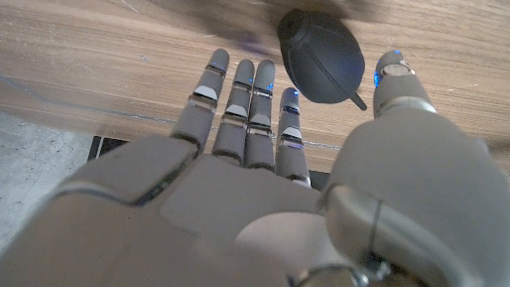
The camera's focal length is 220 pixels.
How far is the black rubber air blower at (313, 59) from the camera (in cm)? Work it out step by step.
Physical size ≈ 5.3 cm
Edges: (283, 61), (363, 58)
Size in pixels = √((363 − 283)² + (61 − 58)²) = 80 px
Depth = focal length × physical size / size in pixels = 220 × 5.3 / 80 = 14.6 cm
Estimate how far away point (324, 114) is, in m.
0.308
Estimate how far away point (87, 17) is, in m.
0.192
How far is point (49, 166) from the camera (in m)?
0.657
